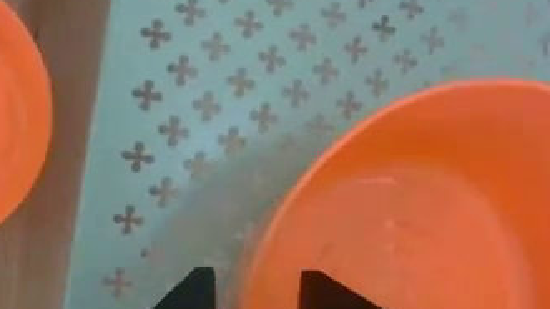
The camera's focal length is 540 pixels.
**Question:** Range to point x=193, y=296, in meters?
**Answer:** 0.089 m.

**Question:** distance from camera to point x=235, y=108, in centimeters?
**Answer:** 14.6 cm.

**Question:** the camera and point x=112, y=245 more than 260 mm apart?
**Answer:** No.

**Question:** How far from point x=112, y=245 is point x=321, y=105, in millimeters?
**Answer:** 68 mm.

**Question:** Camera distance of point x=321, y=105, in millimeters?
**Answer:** 154 mm.

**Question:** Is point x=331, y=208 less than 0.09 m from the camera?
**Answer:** No.

